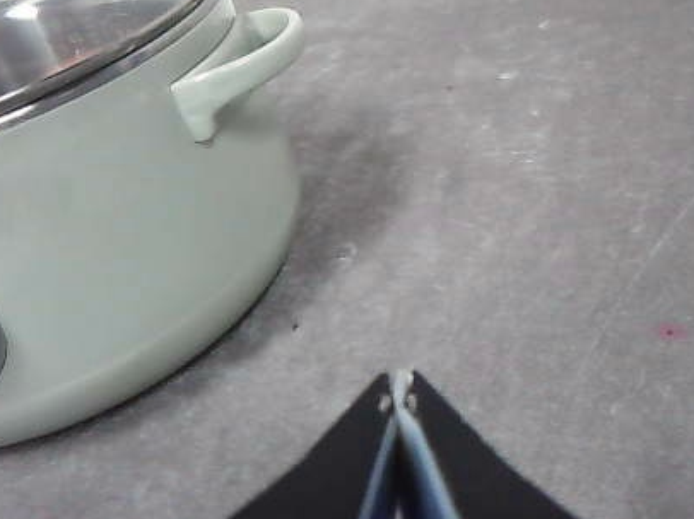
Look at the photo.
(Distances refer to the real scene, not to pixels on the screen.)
distance from the point at (443, 55) to the point at (212, 504) is roughly thirty-nine centimetres
distance from the point at (332, 99) to the point at (440, 461) is roughly forty-seven centimetres
distance from the point at (330, 210) to the point at (617, 26) is roughly twenty-six centimetres
The point at (617, 26) lies at roughly fifty-three centimetres from the camera.
The distance between the camera and the point at (443, 55) comes out to fifty-six centimetres.
The camera is separated from the point at (440, 461) by ten centimetres.
The camera sees the point at (212, 504) at a depth of twenty-eight centimetres.
